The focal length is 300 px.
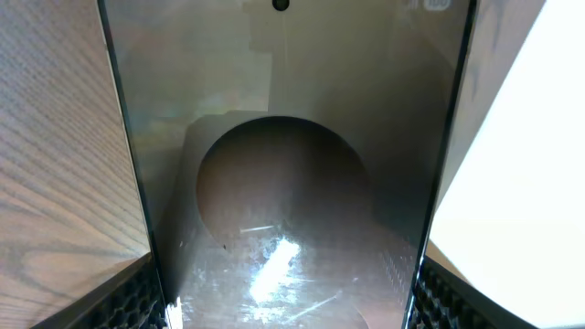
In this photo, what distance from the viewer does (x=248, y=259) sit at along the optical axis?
0.09 meters

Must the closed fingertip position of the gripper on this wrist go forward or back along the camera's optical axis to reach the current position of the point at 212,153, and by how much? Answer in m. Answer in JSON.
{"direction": "back", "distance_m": 0.018}

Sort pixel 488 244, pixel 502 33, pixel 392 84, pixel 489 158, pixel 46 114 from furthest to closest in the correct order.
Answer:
pixel 488 244, pixel 489 158, pixel 502 33, pixel 46 114, pixel 392 84

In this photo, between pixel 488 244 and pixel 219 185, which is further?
pixel 488 244

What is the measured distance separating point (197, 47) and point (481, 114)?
1.828 ft

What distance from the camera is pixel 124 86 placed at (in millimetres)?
71

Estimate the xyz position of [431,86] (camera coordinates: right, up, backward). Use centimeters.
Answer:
(3.1, 1.8, -6.7)

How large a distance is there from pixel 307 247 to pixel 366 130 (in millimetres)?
37

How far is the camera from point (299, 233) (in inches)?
3.31

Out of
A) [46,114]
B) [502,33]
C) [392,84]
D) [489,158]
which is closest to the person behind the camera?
[392,84]

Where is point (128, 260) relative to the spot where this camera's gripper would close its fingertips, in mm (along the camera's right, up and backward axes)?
(-163, -60, -195)

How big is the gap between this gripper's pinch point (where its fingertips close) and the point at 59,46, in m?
0.15

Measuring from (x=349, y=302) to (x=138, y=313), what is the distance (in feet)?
0.19

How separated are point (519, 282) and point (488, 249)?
0.09 meters

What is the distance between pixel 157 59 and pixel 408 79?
58mm

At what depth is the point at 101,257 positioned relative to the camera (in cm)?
26.7

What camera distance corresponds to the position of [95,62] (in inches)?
6.07

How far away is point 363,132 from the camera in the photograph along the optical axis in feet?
0.24

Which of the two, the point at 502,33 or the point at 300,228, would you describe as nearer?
the point at 300,228

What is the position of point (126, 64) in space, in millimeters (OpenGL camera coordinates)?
(-40, 24, -70)

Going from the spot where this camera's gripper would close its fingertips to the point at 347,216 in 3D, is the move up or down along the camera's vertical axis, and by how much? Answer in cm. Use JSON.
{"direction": "up", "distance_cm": 2.0}

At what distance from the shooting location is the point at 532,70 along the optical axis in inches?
16.14

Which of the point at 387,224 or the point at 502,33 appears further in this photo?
the point at 502,33

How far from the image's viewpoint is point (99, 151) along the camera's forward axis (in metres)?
0.19

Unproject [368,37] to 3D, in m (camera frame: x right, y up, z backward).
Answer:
(0.016, 0.028, -0.064)

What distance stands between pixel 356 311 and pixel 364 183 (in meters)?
0.04

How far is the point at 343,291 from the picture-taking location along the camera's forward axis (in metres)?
0.09
